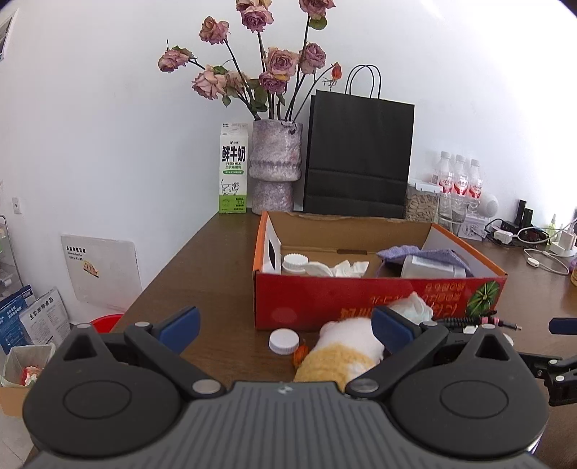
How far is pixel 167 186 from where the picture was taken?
763mm

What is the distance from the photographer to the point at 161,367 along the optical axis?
6.5cm

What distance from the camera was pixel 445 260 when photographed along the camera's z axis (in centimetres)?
29.3

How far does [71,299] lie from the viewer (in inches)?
37.92

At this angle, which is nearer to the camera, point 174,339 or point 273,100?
point 174,339

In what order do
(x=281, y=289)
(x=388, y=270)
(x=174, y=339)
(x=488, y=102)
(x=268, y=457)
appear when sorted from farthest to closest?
(x=488, y=102) > (x=388, y=270) > (x=281, y=289) > (x=174, y=339) > (x=268, y=457)

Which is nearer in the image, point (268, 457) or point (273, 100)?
point (268, 457)

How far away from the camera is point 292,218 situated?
460 mm

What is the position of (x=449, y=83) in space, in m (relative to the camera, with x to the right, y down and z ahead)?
(0.495, -0.481, 0.602)

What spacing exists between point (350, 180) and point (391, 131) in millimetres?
162

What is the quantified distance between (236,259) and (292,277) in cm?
21.1

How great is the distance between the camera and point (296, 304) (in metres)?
0.258

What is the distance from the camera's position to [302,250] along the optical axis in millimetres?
476

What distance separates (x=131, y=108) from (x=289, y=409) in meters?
0.915

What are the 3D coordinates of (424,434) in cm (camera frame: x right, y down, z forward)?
(2.8, 3.9, 3.9)

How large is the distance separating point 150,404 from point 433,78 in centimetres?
89.4

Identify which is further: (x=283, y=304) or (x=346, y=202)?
(x=346, y=202)

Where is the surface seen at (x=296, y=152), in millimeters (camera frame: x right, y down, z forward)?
(24, -213, 621)

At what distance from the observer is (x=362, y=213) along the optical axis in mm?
651

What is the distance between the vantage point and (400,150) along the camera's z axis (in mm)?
586

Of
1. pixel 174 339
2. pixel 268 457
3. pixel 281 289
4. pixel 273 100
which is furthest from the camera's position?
pixel 273 100

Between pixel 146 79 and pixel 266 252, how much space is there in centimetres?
72.8

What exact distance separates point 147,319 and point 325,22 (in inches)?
22.40
